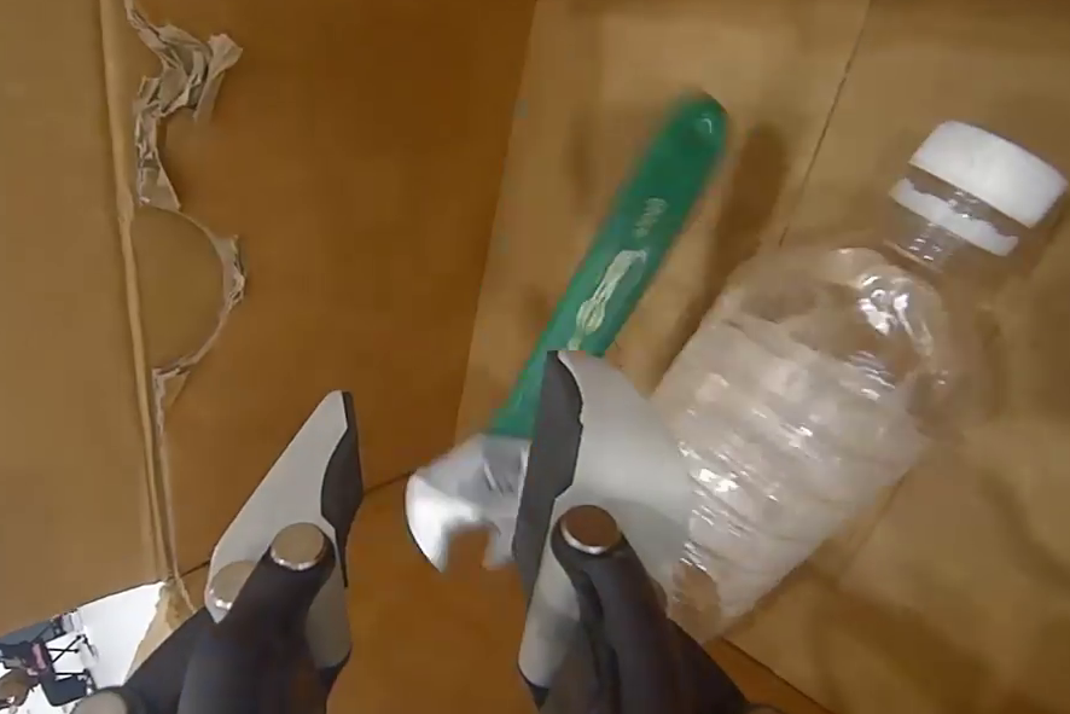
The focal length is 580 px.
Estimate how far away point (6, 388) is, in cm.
15.5
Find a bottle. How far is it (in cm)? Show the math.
Location: (832, 359)
Edge pixels: (752, 261), (921, 455)
Span in the image = sqrt((921 - 752)^2 + (455 - 261)^2) = 257 px
Real span: about 7.5 cm
Distance = focal length * real span / span in the image = 580 * 7.5 / 257 = 16.9 cm
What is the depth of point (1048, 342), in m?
0.137
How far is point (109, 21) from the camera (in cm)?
13.3
